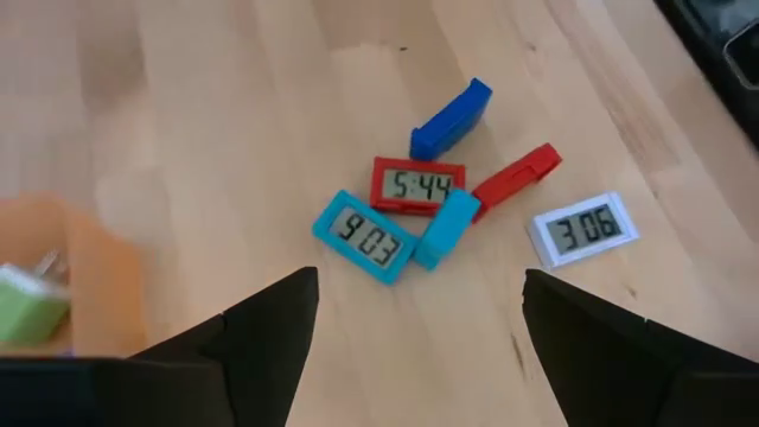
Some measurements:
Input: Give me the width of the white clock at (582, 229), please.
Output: The white clock at (582, 229) is roughly 3.6 centimetres across.
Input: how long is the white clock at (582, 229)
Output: A ruler laid along the white clock at (582, 229) would read about 6.4 centimetres.
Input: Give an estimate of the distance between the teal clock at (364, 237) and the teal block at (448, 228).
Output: A straight line from the teal clock at (364, 237) to the teal block at (448, 228) would be 6.4 centimetres long.
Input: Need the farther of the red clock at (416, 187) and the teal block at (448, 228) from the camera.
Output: Between the teal block at (448, 228) and the red clock at (416, 187), the one that lies farther from the camera is the red clock.
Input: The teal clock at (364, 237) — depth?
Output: The camera sees the teal clock at (364, 237) at a depth of 24.6 centimetres.
